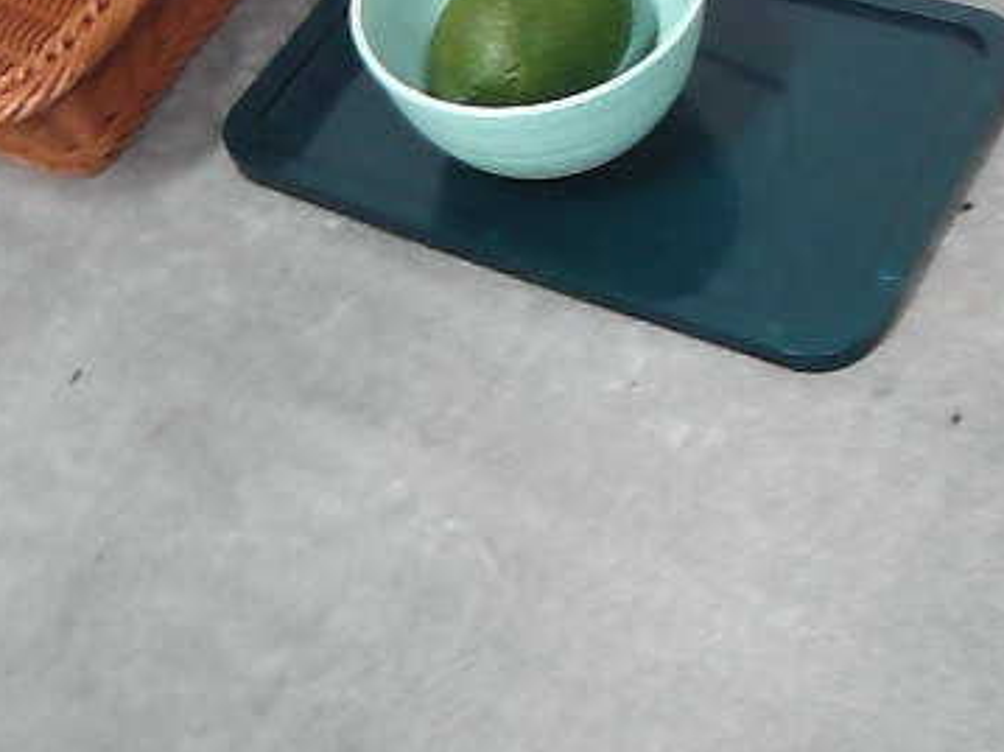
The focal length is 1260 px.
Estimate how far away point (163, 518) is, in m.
0.41
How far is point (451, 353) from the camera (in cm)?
42.7
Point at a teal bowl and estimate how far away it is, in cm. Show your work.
Position in the image: (653, 62)
Edge pixels: (350, 33), (700, 33)
Span in the image = 700 - 350 = 350 px
Actual span: about 11.2 cm
Depth = focal length * actual span / span in the image = 1260 * 11.2 / 350 = 40.3 cm
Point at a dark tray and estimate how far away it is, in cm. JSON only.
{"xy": [834, 169], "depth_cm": 43.8}
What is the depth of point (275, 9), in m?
0.52
